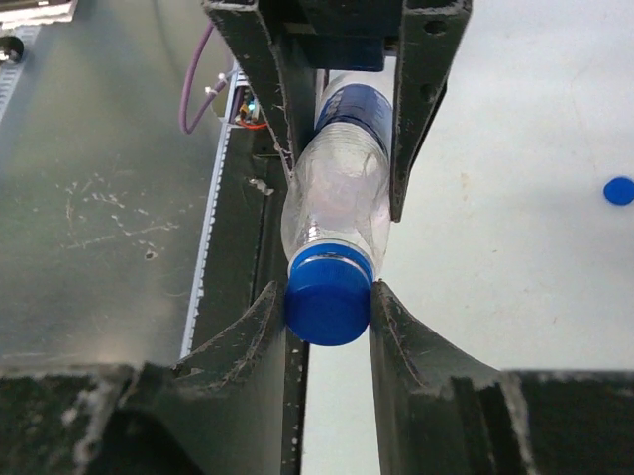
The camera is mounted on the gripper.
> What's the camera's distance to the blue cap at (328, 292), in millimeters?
approximately 134 millimeters
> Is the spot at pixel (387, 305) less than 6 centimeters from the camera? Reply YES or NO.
NO
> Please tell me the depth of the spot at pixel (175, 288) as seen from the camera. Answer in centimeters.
approximately 48.0 centimeters
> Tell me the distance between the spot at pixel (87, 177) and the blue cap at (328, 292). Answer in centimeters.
approximately 52.6 centimeters
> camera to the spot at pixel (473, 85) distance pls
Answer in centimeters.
approximately 53.0 centimeters
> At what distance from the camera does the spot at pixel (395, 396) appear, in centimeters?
approximately 6.2 centimeters
